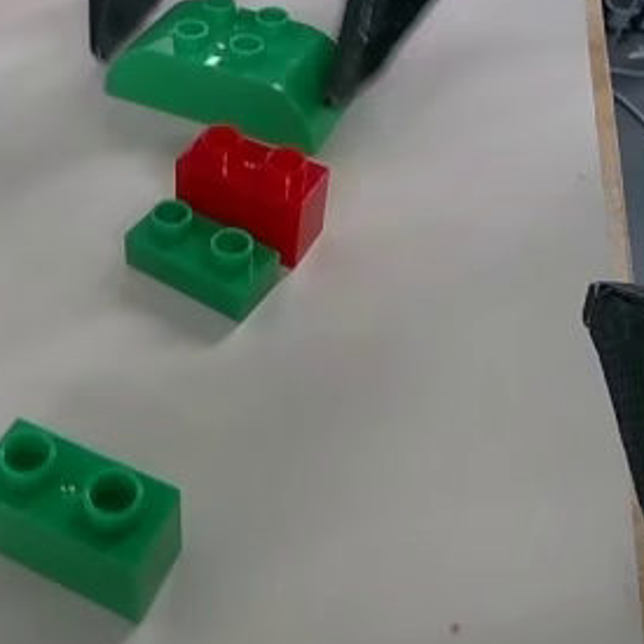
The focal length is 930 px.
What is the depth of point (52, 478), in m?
0.153
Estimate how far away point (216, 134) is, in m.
0.212
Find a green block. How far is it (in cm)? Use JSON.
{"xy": [94, 525], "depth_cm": 14.5}
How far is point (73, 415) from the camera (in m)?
0.187
